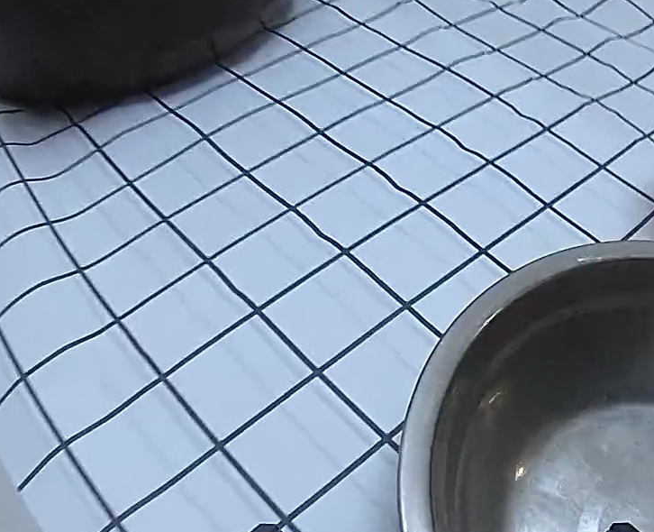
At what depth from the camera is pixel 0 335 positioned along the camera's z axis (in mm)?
269

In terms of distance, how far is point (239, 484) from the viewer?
224mm

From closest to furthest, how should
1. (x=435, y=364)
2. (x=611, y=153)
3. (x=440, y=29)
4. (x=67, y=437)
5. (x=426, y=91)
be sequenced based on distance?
(x=435, y=364) < (x=67, y=437) < (x=611, y=153) < (x=426, y=91) < (x=440, y=29)

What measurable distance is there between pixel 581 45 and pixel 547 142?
4.64 inches

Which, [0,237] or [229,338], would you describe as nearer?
[229,338]

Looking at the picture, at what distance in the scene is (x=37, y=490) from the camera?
0.737 ft

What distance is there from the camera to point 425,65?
39.2 cm

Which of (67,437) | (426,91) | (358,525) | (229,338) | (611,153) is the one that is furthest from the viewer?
(426,91)

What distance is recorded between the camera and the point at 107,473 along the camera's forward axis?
228mm

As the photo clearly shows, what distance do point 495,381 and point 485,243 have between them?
0.103m

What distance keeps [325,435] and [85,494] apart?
9.1cm

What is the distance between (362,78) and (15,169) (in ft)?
0.652

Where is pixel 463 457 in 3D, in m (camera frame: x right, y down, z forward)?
(0.040, 0.056, 0.191)

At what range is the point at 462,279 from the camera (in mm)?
281

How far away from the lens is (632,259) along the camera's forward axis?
0.216m

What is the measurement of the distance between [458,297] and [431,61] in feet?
0.593

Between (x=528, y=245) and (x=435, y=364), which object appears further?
(x=528, y=245)

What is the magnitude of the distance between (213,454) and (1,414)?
3.68 inches

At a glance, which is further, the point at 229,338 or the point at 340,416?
the point at 229,338

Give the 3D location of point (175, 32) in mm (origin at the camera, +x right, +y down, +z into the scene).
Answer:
(-86, -128, 351)

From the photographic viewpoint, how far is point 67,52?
1.094 feet

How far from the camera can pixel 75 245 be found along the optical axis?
304mm

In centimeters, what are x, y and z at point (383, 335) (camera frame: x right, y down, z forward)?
(2.2, 2.7, 26.4)
